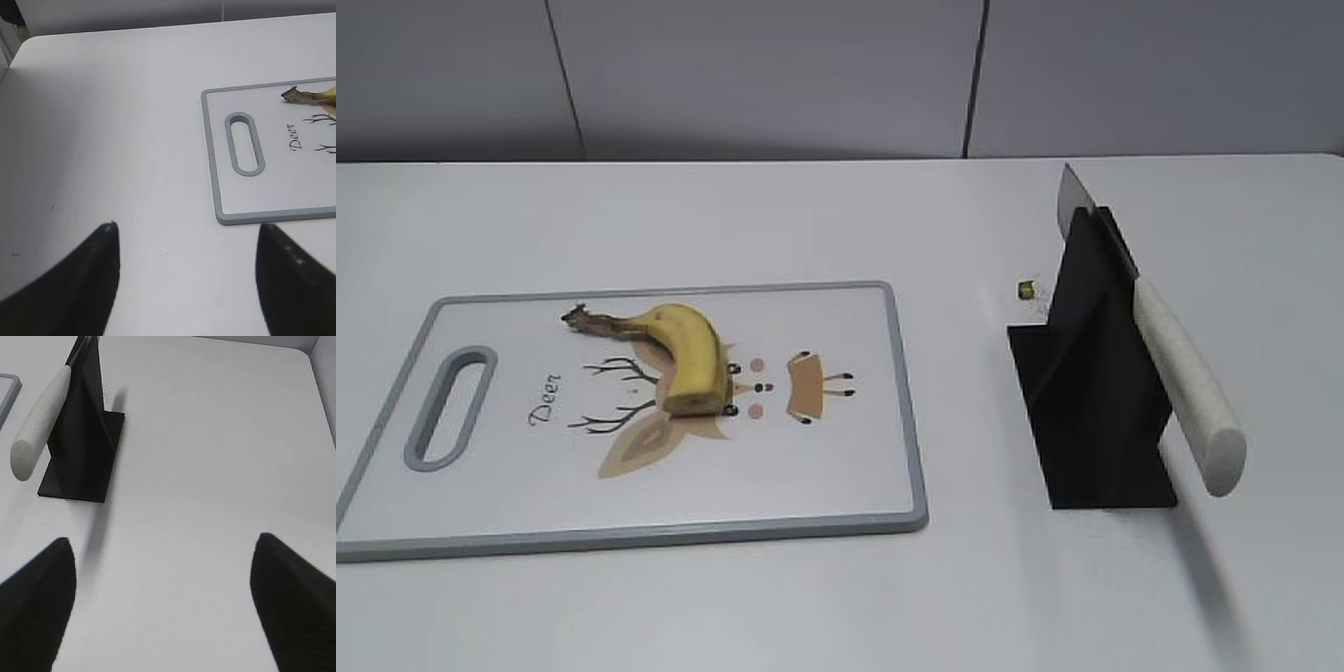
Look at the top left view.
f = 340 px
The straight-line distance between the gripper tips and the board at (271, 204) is 283 millimeters.
